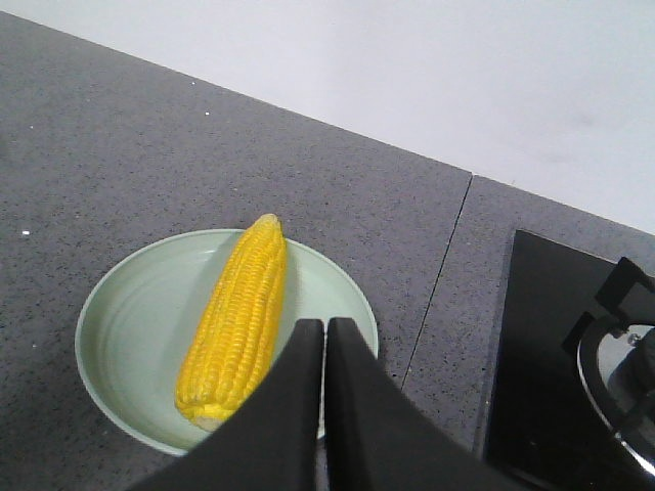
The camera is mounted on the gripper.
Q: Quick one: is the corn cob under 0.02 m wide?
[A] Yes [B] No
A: B
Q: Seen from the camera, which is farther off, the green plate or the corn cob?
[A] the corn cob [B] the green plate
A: B
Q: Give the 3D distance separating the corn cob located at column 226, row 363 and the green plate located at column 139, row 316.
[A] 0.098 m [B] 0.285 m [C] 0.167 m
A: A
